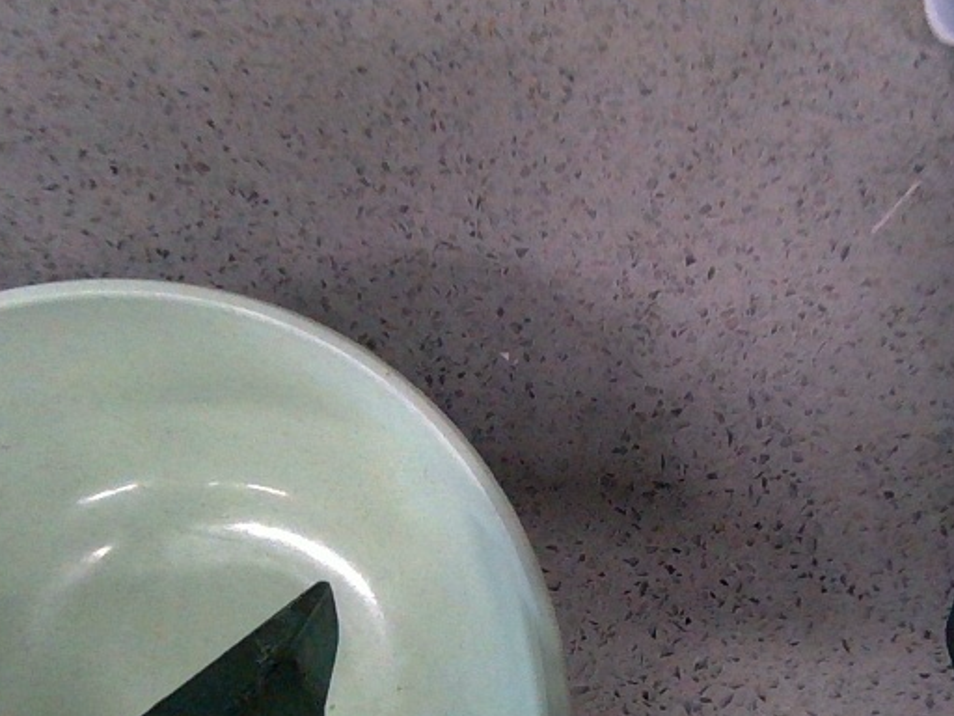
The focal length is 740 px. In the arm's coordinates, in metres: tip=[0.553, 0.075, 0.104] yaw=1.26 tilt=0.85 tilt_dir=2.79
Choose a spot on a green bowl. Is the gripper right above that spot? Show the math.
Green bowl: pixel (190, 455)
Where the gripper would land: (588, 630)
Error right in the image ≈ -0.075 m
Error up in the image ≈ 0.026 m
Image right, in the arm's axes = (cos(yaw), sin(yaw)) = (cos(1.26), sin(1.26)) = (0.306, 0.952)
Image up, in the arm's axes = (-sin(yaw), cos(yaw)) = (-0.952, 0.306)
Move = error right × image right + error up × image up = -0.075 × (0.306, 0.952) + 0.026 × (-0.952, 0.306) = (-0.048, -0.063) m
Goal = tip + move = (0.553, 0.075) + (-0.048, -0.063) = (0.505, 0.012) m
Length of the move = √((-0.048)² + (-0.063)²) = 0.079 m
Lined up (within 0.02 m)? 0.079 ≥ 0.02, so no
